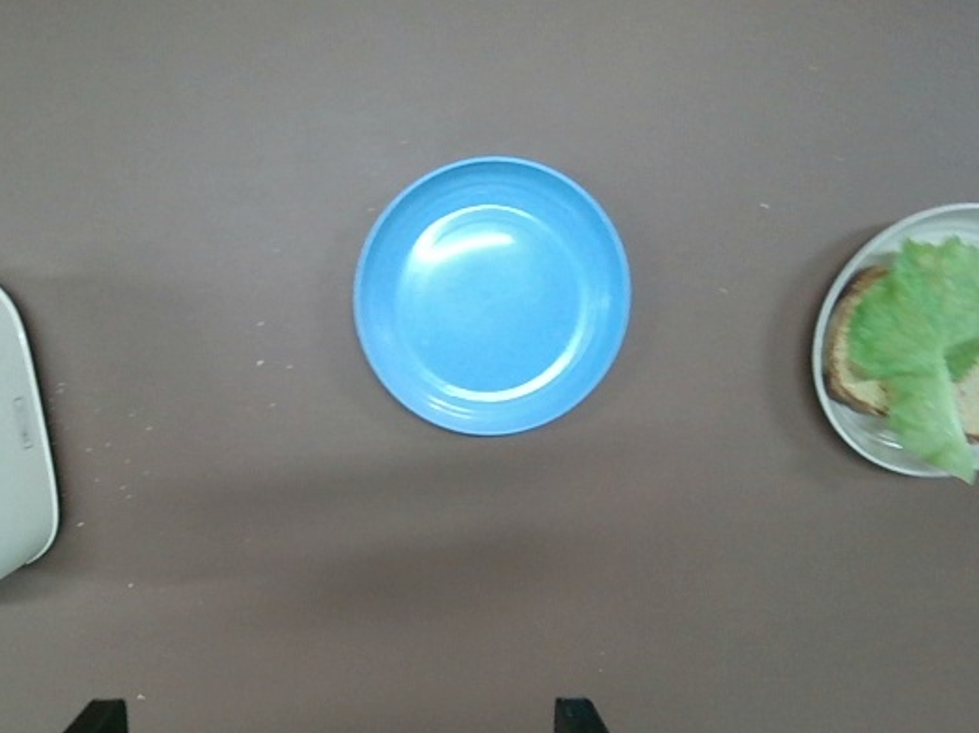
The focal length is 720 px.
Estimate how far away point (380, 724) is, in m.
0.612
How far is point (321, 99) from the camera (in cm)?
51.9
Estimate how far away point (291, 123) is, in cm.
52.2
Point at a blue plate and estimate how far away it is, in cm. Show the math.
Location: (492, 283)
Endpoints: (354, 296), (630, 296)
Apparent size = 630 - 354 = 276 px
Actual size ~ 20.0 cm
Distance from the camera = focal length * actual size / apparent size = 720 * 20.0 / 276 = 52.2 cm
